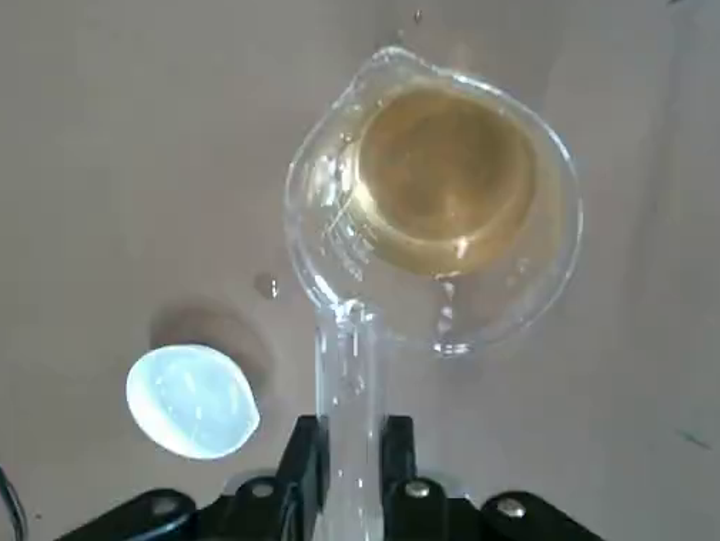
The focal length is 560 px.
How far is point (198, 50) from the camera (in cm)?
22.6
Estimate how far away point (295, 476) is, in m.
0.118
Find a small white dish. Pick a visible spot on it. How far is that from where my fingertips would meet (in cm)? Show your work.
Where the fingertips would meet: at (356, 446), depth ~ 15.6 cm
Small white dish: at (191, 401), depth ~ 27.8 cm
Ahead = object depth - fingertip depth = 27.8 - 15.6 = 12.2 cm
Right of the fingertips ~ -8.9 cm
Down from the fingertips ~ 1.8 cm
Distance = sqrt(ahead**2 + right**2 + down**2) = sqrt(12.2**2 + (-8.9)**2 + 1.8**2) = 15.2 cm
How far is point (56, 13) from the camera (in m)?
0.227
